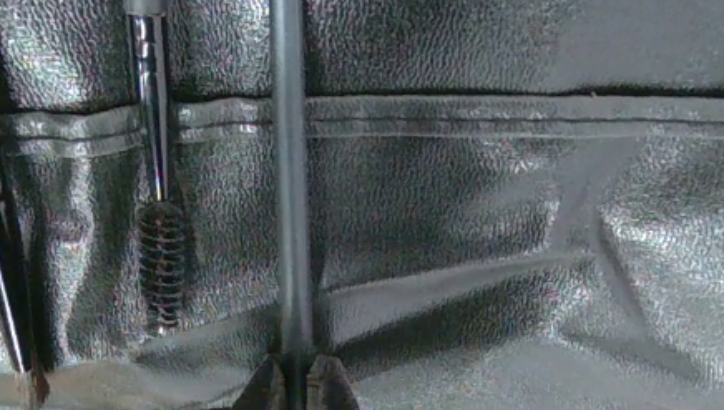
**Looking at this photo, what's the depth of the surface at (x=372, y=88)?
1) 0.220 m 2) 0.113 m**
2

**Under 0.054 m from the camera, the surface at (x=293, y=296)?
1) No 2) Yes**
1

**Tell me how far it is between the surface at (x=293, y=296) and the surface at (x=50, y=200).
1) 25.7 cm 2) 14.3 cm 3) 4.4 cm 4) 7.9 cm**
3

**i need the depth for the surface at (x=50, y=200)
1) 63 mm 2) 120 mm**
2

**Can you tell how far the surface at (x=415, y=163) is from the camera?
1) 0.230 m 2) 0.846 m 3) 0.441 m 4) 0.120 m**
4

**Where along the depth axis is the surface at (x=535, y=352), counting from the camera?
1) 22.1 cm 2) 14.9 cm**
2

